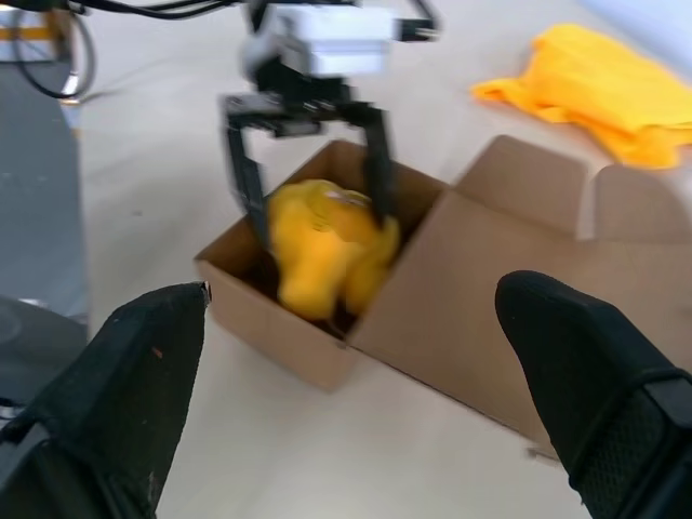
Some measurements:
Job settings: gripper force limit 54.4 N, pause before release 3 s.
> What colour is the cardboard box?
Brown
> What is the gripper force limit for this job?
54.4 N
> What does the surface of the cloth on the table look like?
It is crumpled, with soft folds and wrinkles.
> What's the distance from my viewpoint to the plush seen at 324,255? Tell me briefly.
226mm.
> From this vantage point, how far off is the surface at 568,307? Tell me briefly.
Its depth is about 75mm.
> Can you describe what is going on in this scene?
A robotic gripper is reaching into an open cardboard box on a pale table, around a soft-looking yellow object. A bright yellow-orange cloth lies crumpled further back on the table. The dark fingers of the gripper carrying the camera show at the lower left and lower right.
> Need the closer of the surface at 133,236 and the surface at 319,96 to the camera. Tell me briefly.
The surface at 319,96 is closer.
